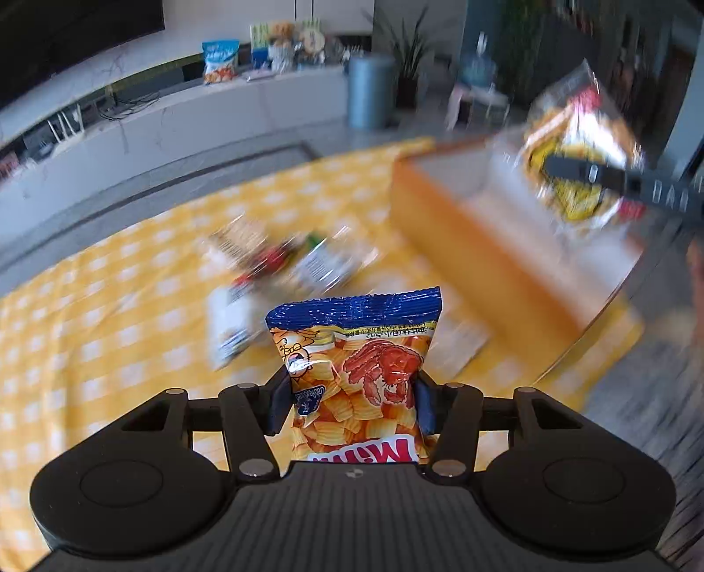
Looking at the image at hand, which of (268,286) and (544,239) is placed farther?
(544,239)

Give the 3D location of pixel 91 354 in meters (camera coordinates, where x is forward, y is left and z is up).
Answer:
(0.293, 0.310, -0.071)

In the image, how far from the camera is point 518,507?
46 mm

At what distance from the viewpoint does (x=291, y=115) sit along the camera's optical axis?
1.491 metres

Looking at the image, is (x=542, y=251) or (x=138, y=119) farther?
(x=138, y=119)

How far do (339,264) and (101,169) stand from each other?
1541 mm

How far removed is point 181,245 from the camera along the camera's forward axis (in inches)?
16.02

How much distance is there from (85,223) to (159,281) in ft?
4.004

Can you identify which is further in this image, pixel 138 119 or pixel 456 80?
pixel 456 80

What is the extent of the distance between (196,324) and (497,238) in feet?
1.053

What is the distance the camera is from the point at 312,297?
34.6cm

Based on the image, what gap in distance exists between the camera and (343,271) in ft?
1.162

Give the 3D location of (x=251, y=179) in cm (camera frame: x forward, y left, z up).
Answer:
(122.7, 41.6, 46.7)

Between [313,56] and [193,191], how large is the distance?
0.966m

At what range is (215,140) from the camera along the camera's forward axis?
1.394 metres

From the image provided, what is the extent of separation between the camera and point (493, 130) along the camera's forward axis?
5.559 ft

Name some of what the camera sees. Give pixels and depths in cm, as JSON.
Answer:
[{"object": "yellow checked cloth", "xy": [110, 308], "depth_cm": 33.6}, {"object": "orange-rimmed white box", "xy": [462, 246], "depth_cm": 32.3}]

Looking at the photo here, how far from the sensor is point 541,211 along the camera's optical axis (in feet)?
1.391
